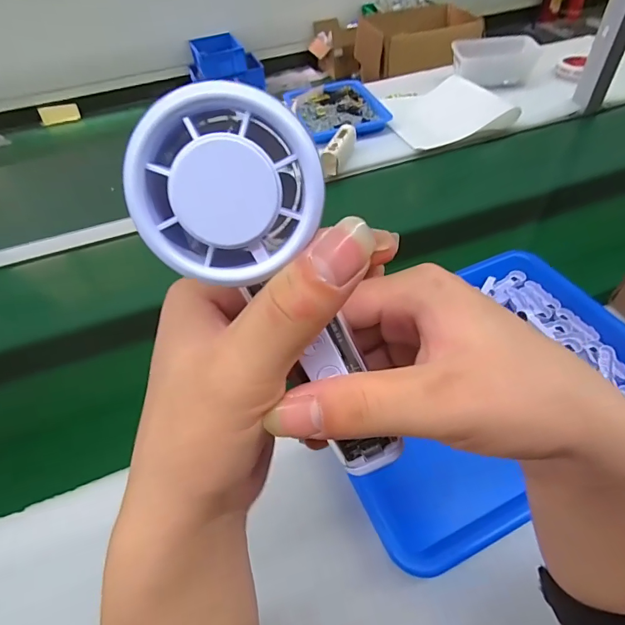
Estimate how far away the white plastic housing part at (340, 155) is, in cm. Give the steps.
Endpoints: (354, 127), (323, 172)
Physical size ~ 9.7 cm
Size in pixels = sqrt((354 - 323)**2 + (172 - 127)**2) = 55 px
Focal length ~ 410 px
Distance from the camera = focal length * physical size / size in pixels = 410 * 9.7 / 55 = 72.3 cm
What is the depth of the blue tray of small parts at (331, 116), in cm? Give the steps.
Endpoints: (283, 94), (392, 118)
Physical size ~ 22.9 cm
Size in pixels = sqrt((392 - 283)**2 + (118 - 94)**2) = 112 px
Distance from the camera = focal length * physical size / size in pixels = 410 * 22.9 / 112 = 83.8 cm
